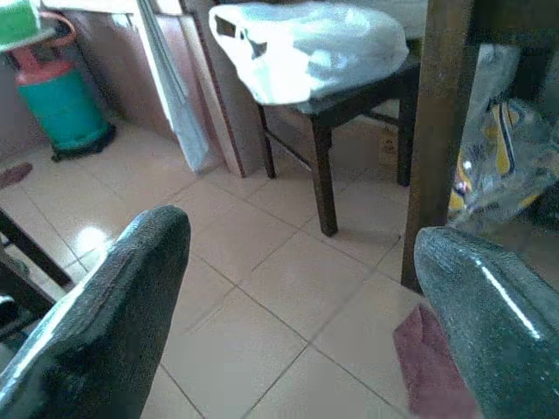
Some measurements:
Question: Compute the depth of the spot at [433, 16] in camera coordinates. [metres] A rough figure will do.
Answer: approximately 0.49 m

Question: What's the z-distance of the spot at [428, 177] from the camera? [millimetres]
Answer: approximately 660 mm

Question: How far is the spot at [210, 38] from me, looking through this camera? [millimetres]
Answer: approximately 1059 mm

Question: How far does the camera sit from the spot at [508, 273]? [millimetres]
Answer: approximately 68 mm

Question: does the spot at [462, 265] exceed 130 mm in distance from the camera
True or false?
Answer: false

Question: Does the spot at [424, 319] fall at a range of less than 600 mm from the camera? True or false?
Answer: false

